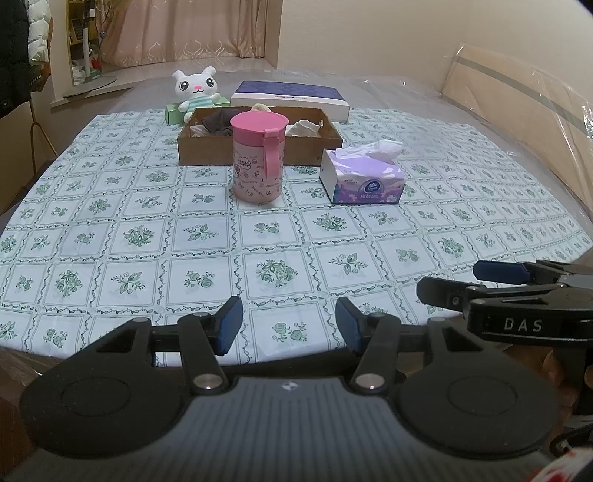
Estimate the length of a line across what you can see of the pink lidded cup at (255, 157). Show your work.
Actual size ≈ 15.7 cm
Opposite edges: (251, 203), (260, 112)
Size in pixels = √((260 - 251)² + (203 - 112)²) = 91 px
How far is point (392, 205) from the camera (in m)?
0.493
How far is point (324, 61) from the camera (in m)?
1.423
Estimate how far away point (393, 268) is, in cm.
38.1
